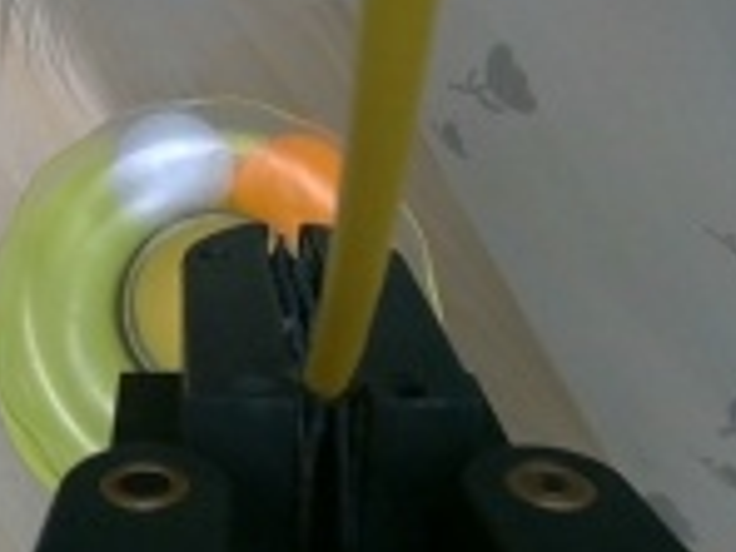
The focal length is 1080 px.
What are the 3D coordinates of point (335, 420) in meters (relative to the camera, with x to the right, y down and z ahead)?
(-0.003, 0.011, 0.088)

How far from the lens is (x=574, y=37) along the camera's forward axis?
231mm

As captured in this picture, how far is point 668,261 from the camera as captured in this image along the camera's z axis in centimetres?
24.9

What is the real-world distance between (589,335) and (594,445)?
0.057 meters

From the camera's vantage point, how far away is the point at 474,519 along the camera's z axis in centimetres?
7.6

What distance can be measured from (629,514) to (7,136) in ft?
0.922

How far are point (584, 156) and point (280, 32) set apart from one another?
0.124 m

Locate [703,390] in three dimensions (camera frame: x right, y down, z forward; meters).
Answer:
(0.076, 0.026, 0.269)

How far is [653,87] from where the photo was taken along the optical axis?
0.217m

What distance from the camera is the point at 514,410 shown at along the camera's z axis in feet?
1.147

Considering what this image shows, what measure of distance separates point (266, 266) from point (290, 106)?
218 millimetres

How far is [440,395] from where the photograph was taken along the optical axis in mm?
86

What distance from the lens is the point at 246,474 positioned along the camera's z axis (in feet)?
0.280

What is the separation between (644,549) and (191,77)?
0.925 ft

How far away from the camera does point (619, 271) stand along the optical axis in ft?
0.895

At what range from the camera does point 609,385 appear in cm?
32.0

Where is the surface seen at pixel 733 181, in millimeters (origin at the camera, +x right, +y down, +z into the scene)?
(66, -18, 213)
